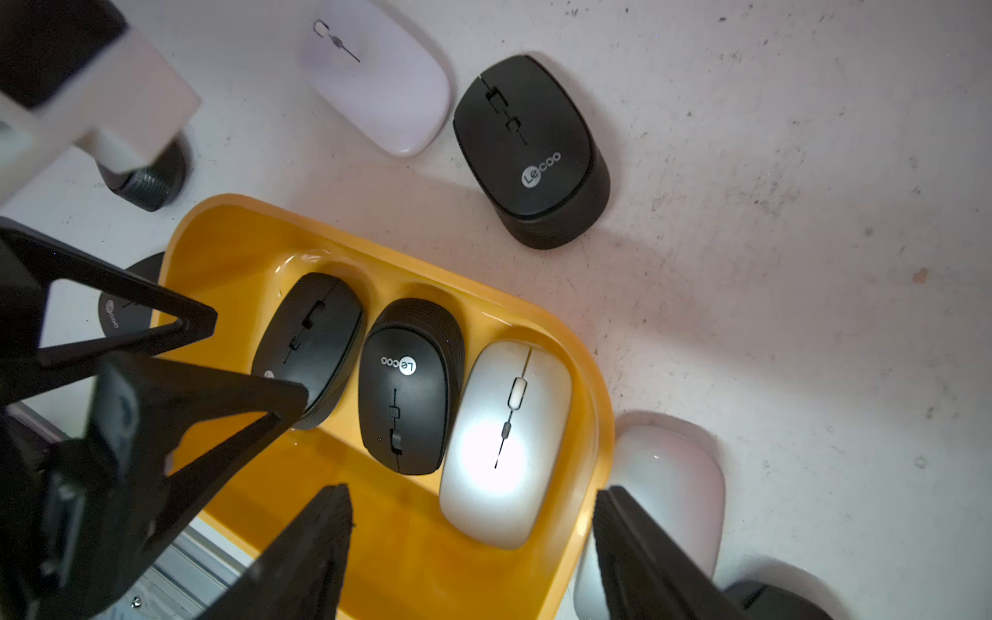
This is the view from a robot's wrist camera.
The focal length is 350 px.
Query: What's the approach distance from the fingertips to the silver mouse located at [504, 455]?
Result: 6.9 cm.
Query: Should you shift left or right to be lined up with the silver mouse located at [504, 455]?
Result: Right.
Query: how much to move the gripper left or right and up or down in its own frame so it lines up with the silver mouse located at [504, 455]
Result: 1.1 cm right; 5.8 cm down.
